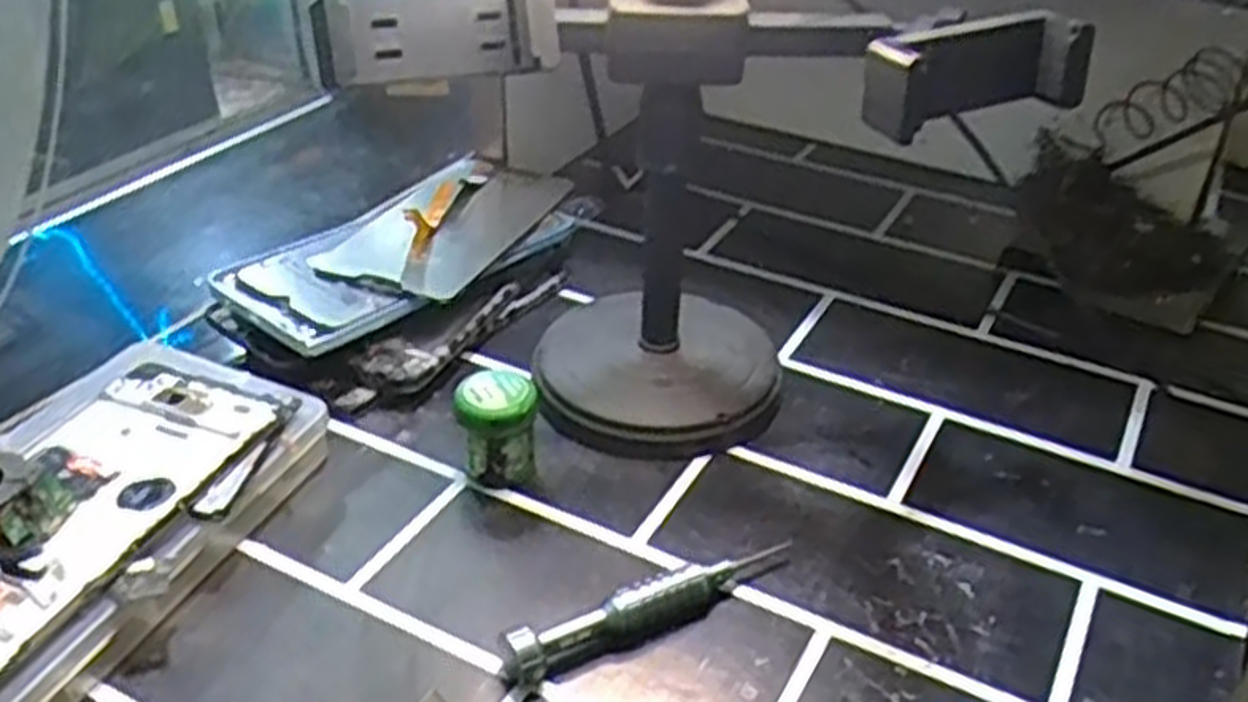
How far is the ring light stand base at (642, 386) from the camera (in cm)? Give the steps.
Edges: (532, 375), (782, 375)
Physical size parallel to the image plane ≈ 10.8 cm
Size in pixels = 782 - 532 = 250 px
Focal length ≈ 1100 px
Depth = focal length * physical size / size in pixels = 1100 * 10.8 / 250 = 47.5 cm
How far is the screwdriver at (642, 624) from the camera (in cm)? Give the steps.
Edges: (499, 678), (791, 541)
Physical size parallel to the image plane ≈ 10.8 cm
Size in pixels = sqrt((791 - 499)^2 + (678 - 541)^2) = 323 px
Depth = focal length * physical size / size in pixels = 1100 * 10.8 / 323 = 36.8 cm
